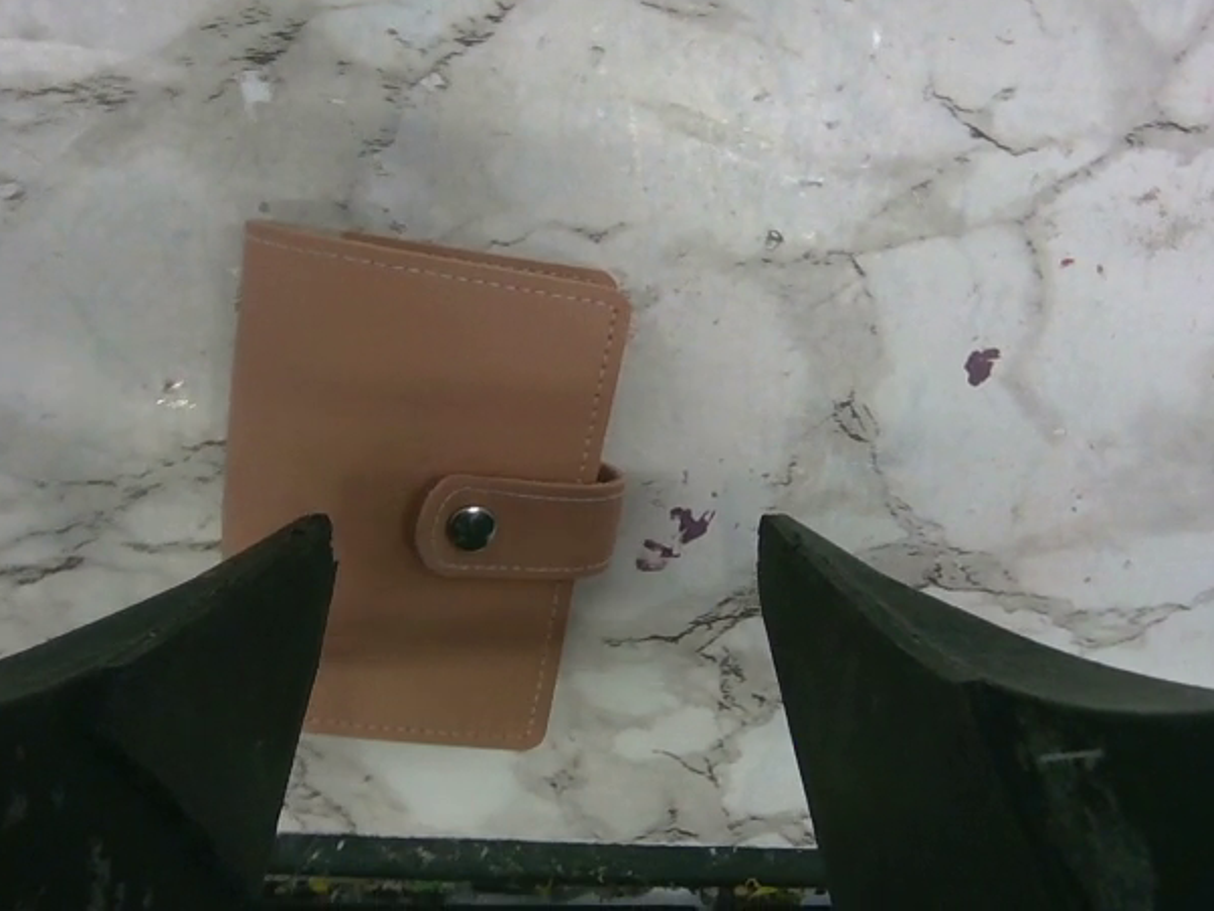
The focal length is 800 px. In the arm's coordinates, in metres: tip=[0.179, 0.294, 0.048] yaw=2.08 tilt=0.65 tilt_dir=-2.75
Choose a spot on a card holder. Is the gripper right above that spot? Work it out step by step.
Card holder: pixel (419, 477)
Spot straight below the gripper: (539, 512)
Offset right in the picture ≈ -0.024 m
Offset up in the picture ≈ 0.008 m
Picture right, in the arm's axes = (cos(yaw), sin(yaw)) = (cos(2.08), sin(2.08)) = (-0.487, 0.873)
Picture up, in the arm's axes = (-sin(yaw), cos(yaw)) = (-0.873, -0.487)
Move = offset right * picture right + offset up * picture up = -0.024 * (-0.487, 0.873) + 0.008 * (-0.873, -0.487) = (0.005, -0.025) m
New position = tip + move = (0.179, 0.294) + (0.005, -0.025) = (0.184, 0.269) m
Length of the move = sqrt(0.005^2 + (-0.025)^2) = 0.025 m
Lined up (within 0.02 m)? 0.025 >= 0.02, so no
